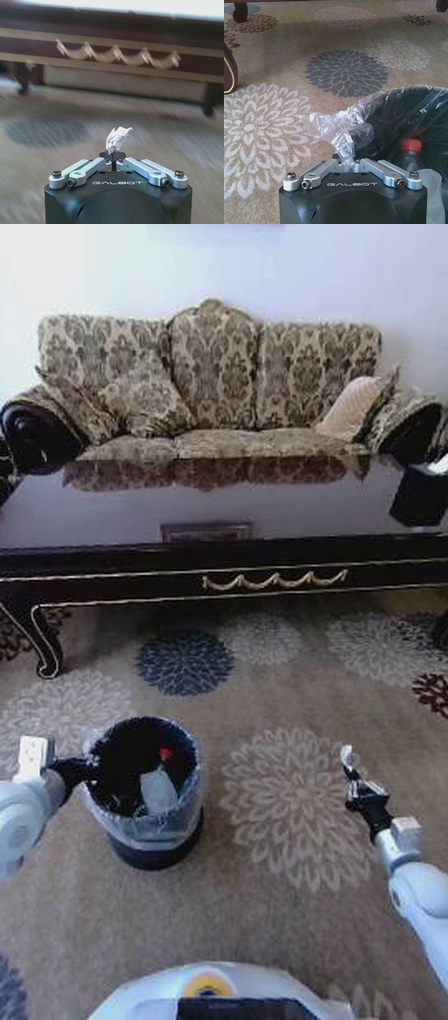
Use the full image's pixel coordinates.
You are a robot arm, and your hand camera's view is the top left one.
[INFO] distance camera to the spot at pixel (159,94): 1877 millimeters
[INFO] distance camera to the spot at pixel (38,44): 696 millimeters
[INFO] distance camera to the spot at pixel (106,45): 689 millimeters
[INFO] distance camera to the spot at pixel (38,10): 634 millimeters
[INFO] distance camera to the spot at pixel (38,45): 697 millimeters
